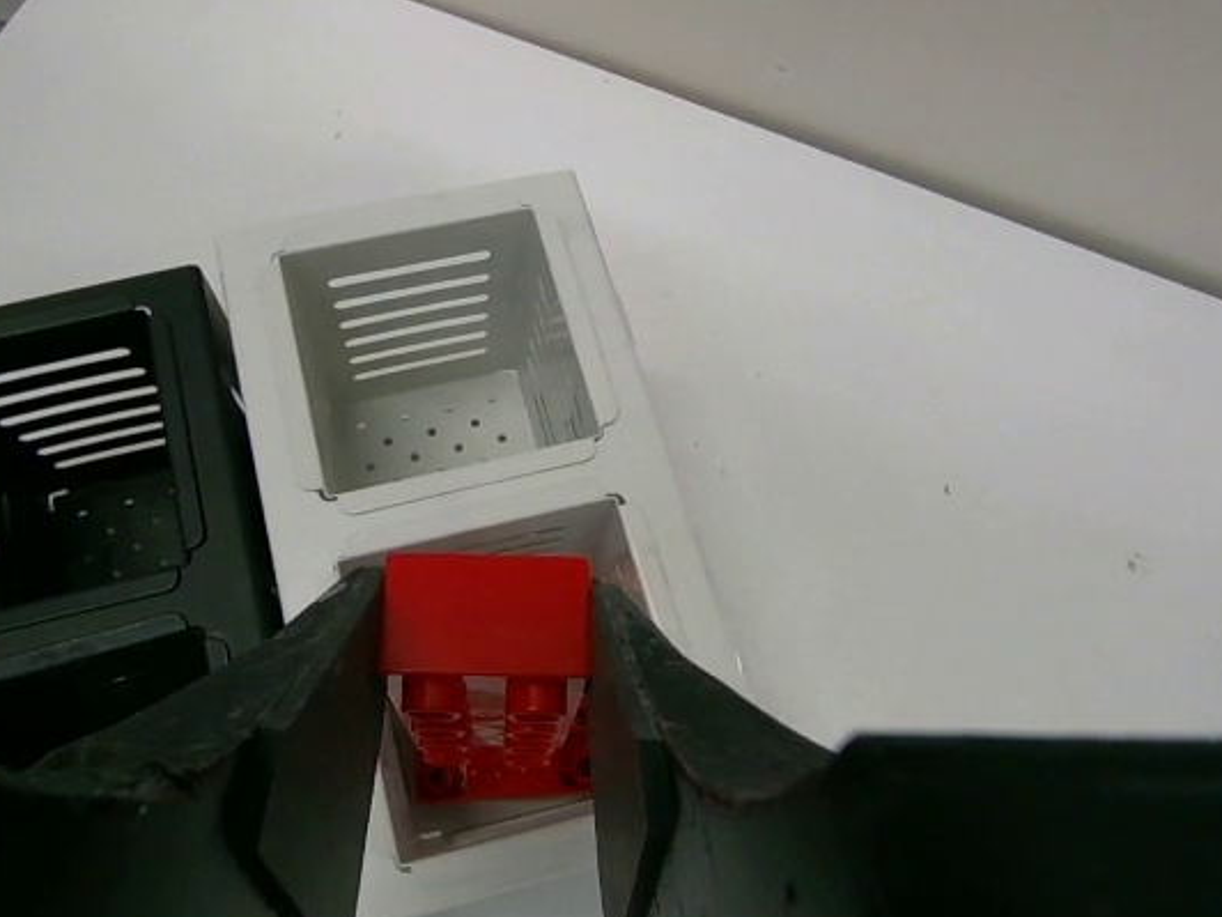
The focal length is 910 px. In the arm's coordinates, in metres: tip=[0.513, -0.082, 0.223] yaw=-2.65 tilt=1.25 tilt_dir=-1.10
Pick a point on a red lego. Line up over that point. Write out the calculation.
Red lego: at (485, 607)
Going straight down, the gripper lands at: (484, 600)
Error right in the picture ≈ 0.000 m
Error up in the picture ≈ -0.004 m
Picture right, in the arm's axes = (cos(yaw), sin(yaw)) = (cos(-2.65), sin(-2.65)) = (-0.882, -0.472)
Picture up, in the arm's axes = (-sin(yaw), cos(yaw)) = (0.472, -0.882)
Move = error right * picture right + error up * picture up = 0.000 * (-0.882, -0.472) + (-0.004) * (0.472, -0.882) = (-0.002, 0.004) m
Target = tip + move = (0.513, -0.082) + (-0.002, 0.004) = (0.511, -0.078) m
Length of the move = sqrt((-0.002)^2 + 0.004^2) = 0.004 m
Lined up before the move (within 0.02 m)? 0.004 < 0.02, so yes
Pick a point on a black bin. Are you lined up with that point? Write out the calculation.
Black bin: at (228, 469)
Going straight down, the gripper lands at: (484, 600)
Error right in the picture ≈ -0.065 m
Error up in the picture ≈ 0.053 m
Picture right, in the arm's axes = (cos(yaw), sin(yaw)) = (cos(-2.65), sin(-2.65)) = (-0.882, -0.472)
Picture up, in the arm's axes = (-sin(yaw), cos(yaw)) = (0.472, -0.882)
Move = error right * picture right + error up * picture up = -0.065 * (-0.882, -0.472) + 0.053 * (0.472, -0.882) = (0.082, -0.016) m
Target = tip + move = (0.513, -0.082) + (0.082, -0.016) = (0.595, -0.098) m
Length of the move = sqrt(0.082^2 + (-0.016)^2) = 0.084 m
Lined up (within 0.02 m)? 0.084 >= 0.02, so no
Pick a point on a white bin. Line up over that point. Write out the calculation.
White bin: at (557, 205)
Going straight down, the gripper lands at: (484, 600)
Error right in the picture ≈ 0.020 m
Error up in the picture ≈ 0.138 m
Picture right, in the arm's axes = (cos(yaw), sin(yaw)) = (cos(-2.65), sin(-2.65)) = (-0.882, -0.472)
Picture up, in the arm's axes = (-sin(yaw), cos(yaw)) = (0.472, -0.882)
Move = error right * picture right + error up * picture up = 0.020 * (-0.882, -0.472) + 0.138 * (0.472, -0.882) = (0.047, -0.131) m
Target = tip + move = (0.513, -0.082) + (0.047, -0.131) = (0.560, -0.213) m
Length of the move = sqrt(0.047^2 + (-0.131)^2) = 0.139 m
Lined up before the move (within 0.02 m)? 0.139 >= 0.02, so no
